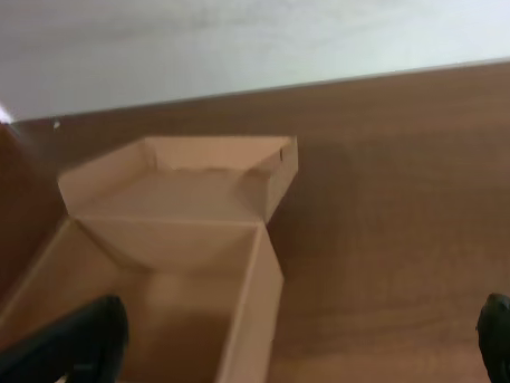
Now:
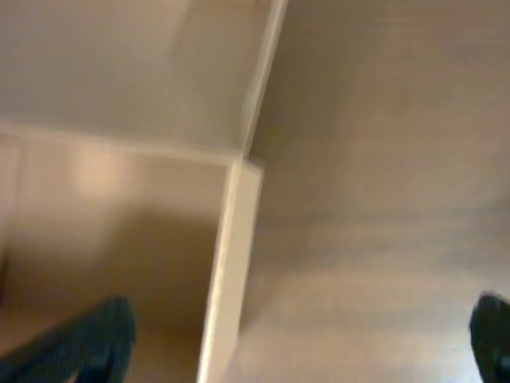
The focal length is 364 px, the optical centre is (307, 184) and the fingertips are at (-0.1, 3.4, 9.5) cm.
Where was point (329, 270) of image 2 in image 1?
[340, 351]
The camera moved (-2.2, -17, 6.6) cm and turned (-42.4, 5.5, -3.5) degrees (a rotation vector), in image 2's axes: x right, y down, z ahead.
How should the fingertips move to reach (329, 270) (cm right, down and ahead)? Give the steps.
Same point in image 1: (340, 351)
Lens distortion: small
Without the rotation = (340, 351) rotated by (42.4, -5.5, 3.5) degrees = (301, 68)
Parallax in y = 68 − 270 = -202 px
Pixels from centre = 68 − 184 = -116 px
Depth = (focal length × move down − pixels from centre × move ahead) ÷ parallax = (364 × (-17) − (-116) × 6.6) ÷ (-202) = (-6188 − (-765.6)) ÷ (-202) = -5422.4 ÷ (-202) = 26.8 cm
Right of the camera = (x − centre x) × depth ÷ focal length = (329 − 307) × 26.8 ÷ 364 = 1.6 cm
Down from the camera = (y − centre y) × depth ÷ focal length = (270 − 184) × 26.8 ÷ 364 = 6.3 cm
Offset = (right, down, depth) − fingertips = (1.6, 6.3, 26.8) − (-0.1, 3.4, 9.5) = (1.7, 2.9, 17.3) cm
Between the fingers? no
